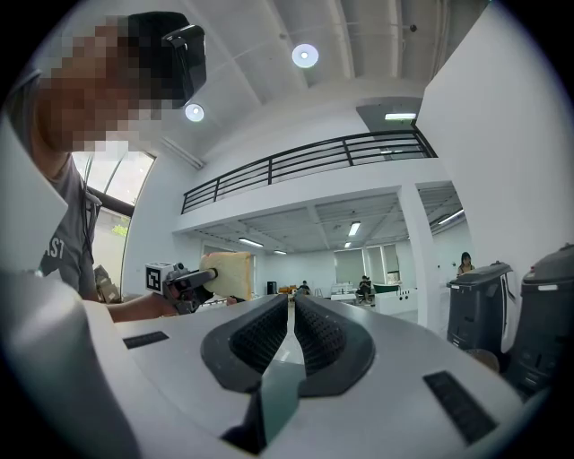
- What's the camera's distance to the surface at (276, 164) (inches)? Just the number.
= 104.0
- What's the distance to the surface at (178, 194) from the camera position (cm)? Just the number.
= 339.2
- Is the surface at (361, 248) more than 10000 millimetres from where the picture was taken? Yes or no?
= no
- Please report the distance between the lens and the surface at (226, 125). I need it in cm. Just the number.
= 364.3
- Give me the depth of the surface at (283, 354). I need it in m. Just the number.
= 2.089
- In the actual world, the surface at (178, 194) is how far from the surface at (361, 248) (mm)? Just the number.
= 7904
